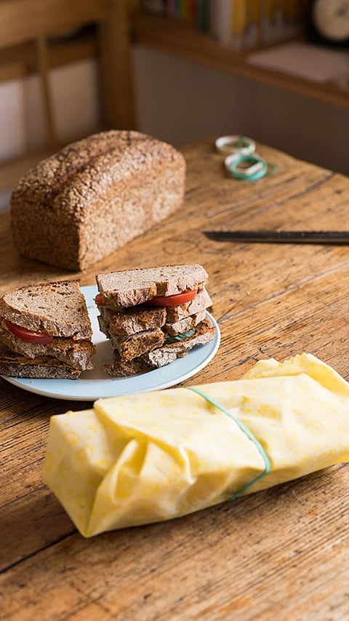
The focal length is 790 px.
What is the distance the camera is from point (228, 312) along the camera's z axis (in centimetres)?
140

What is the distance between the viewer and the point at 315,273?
4.99ft

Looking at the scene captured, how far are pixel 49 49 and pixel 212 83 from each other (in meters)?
0.68

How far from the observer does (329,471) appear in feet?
3.32

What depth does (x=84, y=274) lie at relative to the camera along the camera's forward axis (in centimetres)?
155

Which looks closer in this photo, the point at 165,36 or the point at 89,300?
the point at 89,300

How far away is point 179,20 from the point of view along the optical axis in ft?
10.5

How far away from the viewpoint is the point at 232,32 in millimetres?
2938

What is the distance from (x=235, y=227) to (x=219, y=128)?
1790 mm

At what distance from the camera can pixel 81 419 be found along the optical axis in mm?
925

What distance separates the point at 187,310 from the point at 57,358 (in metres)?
0.21

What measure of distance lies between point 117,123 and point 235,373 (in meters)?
2.42

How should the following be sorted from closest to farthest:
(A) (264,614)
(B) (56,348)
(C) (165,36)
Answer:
(A) (264,614) → (B) (56,348) → (C) (165,36)

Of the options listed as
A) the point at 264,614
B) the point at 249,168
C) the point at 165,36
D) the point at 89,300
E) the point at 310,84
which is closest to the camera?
the point at 264,614

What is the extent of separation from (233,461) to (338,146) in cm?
227

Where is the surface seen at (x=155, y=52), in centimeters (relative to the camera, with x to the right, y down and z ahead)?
(-8, -110, 336)

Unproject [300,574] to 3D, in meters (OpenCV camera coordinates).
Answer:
(0.14, 0.29, 0.86)

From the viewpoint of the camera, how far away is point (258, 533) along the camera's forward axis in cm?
92

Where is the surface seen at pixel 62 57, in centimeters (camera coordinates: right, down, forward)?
(-46, -103, 321)

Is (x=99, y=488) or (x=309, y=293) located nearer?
(x=99, y=488)

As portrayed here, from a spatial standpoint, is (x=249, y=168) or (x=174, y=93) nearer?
(x=249, y=168)

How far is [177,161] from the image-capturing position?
1746 millimetres

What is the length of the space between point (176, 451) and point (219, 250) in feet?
2.62
